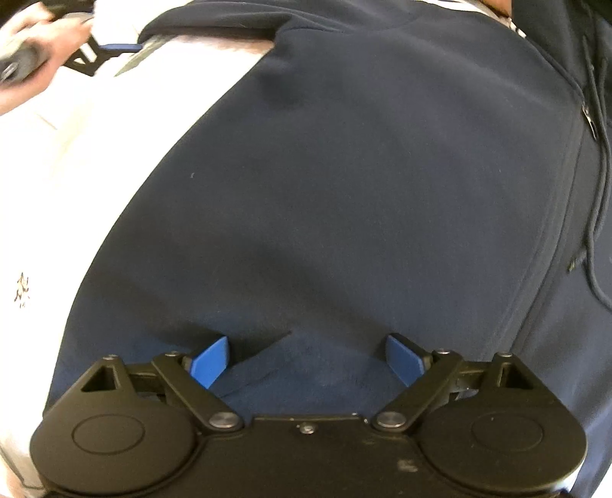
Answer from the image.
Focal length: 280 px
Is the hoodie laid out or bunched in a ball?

Laid out, mostly flat.

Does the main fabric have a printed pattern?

No, the main fabric in view looks plain, with no printed pattern.

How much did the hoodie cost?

Can't tell from the photo.

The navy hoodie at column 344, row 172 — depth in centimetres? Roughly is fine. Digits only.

15

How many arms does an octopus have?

Eight.

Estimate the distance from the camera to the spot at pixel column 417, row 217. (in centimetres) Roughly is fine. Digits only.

15

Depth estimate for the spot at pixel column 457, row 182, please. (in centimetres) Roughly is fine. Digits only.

15

